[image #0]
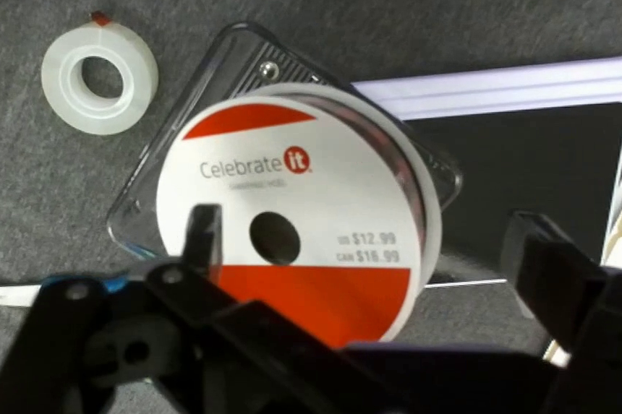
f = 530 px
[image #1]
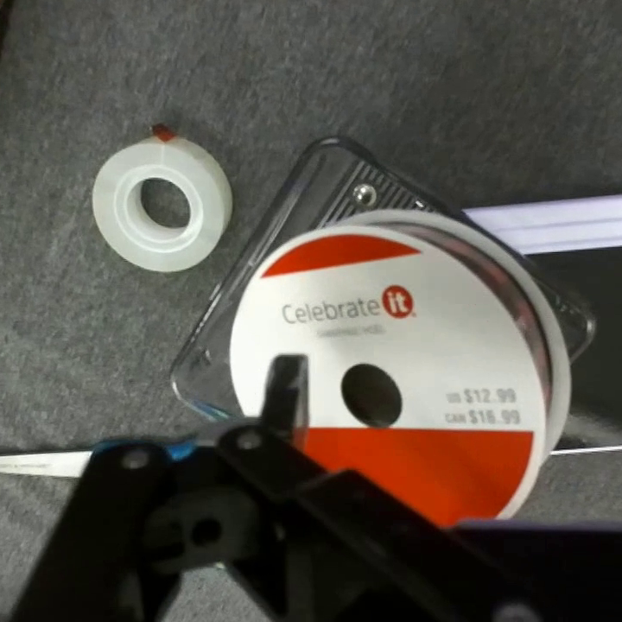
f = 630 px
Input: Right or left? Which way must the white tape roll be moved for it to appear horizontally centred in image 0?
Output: right
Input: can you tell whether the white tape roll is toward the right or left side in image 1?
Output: left
